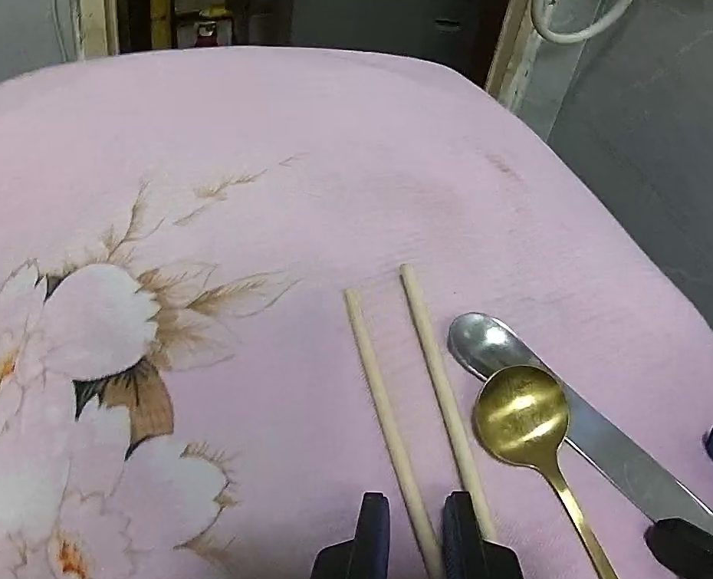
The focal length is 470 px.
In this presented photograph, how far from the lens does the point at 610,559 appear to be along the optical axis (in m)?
0.10

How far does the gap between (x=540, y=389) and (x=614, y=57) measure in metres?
0.83

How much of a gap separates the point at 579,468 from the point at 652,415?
0.04m

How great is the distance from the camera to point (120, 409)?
12.5 centimetres

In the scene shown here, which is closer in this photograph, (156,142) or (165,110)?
(156,142)

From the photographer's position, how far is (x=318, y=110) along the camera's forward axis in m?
0.26

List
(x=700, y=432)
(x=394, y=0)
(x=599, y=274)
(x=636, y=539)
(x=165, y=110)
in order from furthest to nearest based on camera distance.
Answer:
1. (x=394, y=0)
2. (x=165, y=110)
3. (x=599, y=274)
4. (x=700, y=432)
5. (x=636, y=539)

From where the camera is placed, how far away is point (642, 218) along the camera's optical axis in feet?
2.29

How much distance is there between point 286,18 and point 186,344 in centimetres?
108.3

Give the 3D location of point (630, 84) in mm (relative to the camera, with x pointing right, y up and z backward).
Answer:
(450, 384, -665)

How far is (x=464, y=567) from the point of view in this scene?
0.08 metres

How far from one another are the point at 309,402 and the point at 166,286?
70 mm

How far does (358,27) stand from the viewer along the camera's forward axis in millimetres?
1005

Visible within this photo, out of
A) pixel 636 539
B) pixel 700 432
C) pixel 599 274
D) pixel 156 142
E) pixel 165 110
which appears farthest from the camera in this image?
pixel 165 110

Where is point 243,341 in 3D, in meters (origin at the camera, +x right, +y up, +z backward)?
(-0.036, -0.016, -0.147)

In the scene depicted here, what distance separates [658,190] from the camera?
2.140 ft

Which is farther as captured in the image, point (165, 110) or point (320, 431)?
point (165, 110)

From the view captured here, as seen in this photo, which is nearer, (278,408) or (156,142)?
(278,408)

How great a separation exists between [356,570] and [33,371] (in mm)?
122

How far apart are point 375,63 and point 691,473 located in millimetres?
332

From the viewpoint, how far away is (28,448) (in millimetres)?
110

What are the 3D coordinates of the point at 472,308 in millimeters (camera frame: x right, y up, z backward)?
(40, -6, -161)

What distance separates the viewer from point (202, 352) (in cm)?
14.3
